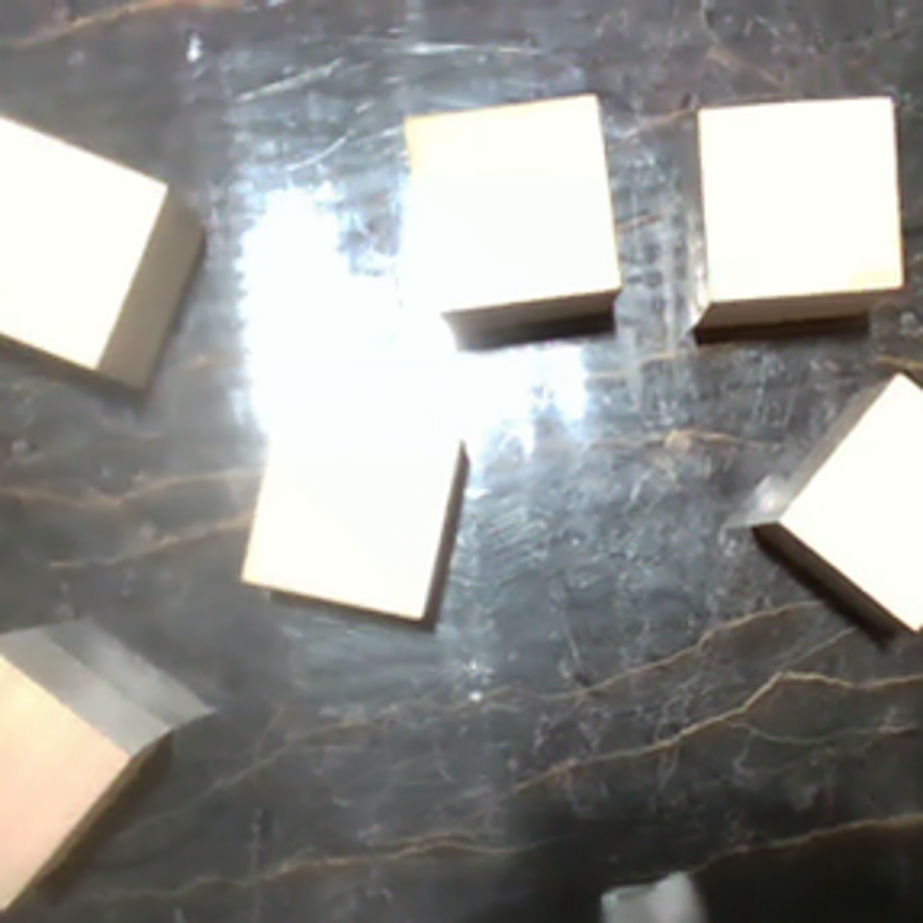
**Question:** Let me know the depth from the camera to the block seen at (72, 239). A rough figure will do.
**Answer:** Approximately 14 in

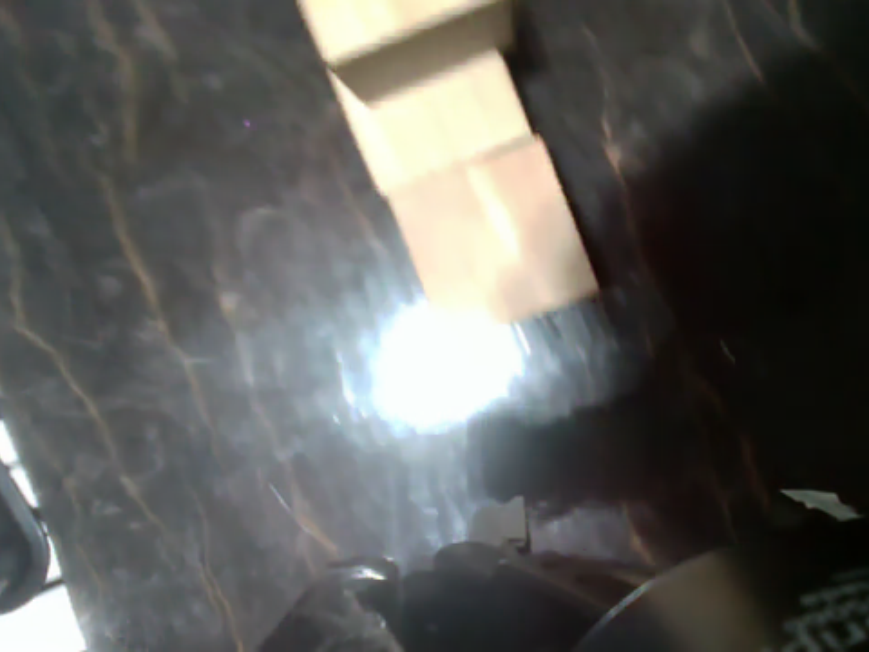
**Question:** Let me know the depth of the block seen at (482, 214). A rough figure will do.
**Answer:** Approximately 10 in

